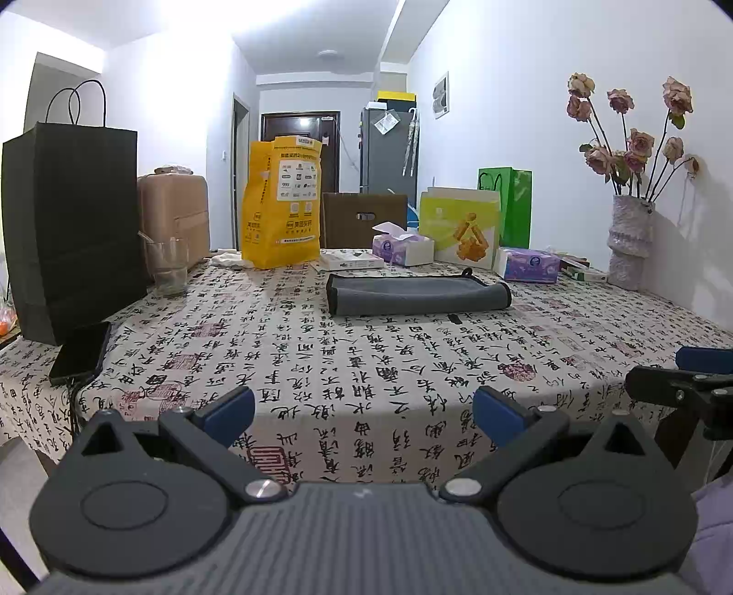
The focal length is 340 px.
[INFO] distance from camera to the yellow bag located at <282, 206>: 737 millimeters.
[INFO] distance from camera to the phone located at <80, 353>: 321 millimeters.
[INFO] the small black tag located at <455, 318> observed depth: 499 millimeters.
